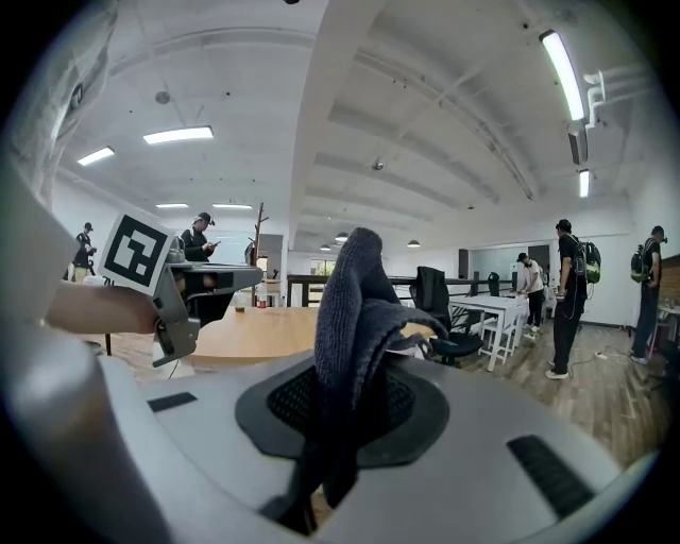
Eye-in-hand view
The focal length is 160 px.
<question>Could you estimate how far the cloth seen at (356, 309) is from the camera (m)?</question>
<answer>Maybe 0.08 meters.</answer>
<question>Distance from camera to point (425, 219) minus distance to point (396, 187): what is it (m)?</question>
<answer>Point (425, 219) is 1.60 meters farther back.</answer>
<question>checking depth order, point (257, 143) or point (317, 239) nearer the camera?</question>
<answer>That's point (257, 143).</answer>
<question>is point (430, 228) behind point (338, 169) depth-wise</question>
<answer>Yes.</answer>
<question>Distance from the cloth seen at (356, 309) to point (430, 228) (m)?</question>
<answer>It comes to 7.08 meters.</answer>
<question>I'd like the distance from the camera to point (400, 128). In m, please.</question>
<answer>It's roughly 2.24 meters from the lens.</answer>
